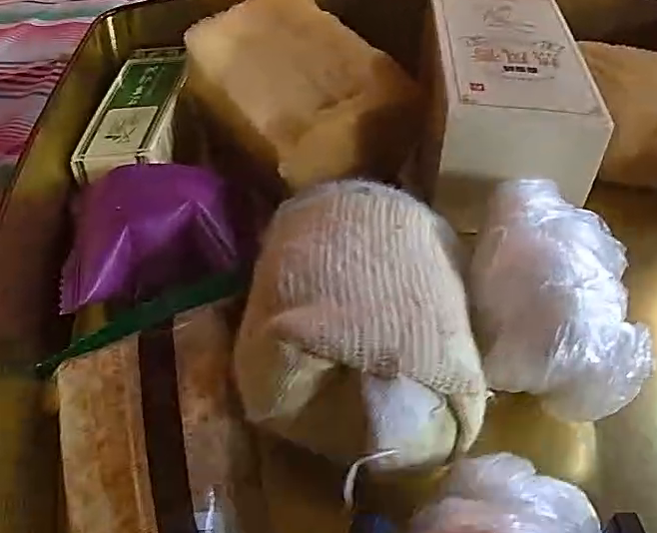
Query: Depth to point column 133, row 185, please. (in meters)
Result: Roughly 0.176 meters
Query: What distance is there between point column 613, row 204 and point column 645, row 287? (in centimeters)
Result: Roughly 4.0 centimeters
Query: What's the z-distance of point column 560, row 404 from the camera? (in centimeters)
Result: Roughly 13.3 centimeters
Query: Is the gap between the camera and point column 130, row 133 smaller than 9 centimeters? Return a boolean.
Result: False
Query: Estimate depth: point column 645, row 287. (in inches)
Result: Roughly 7.2 inches
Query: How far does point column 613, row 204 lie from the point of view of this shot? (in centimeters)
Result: Roughly 20.8 centimeters
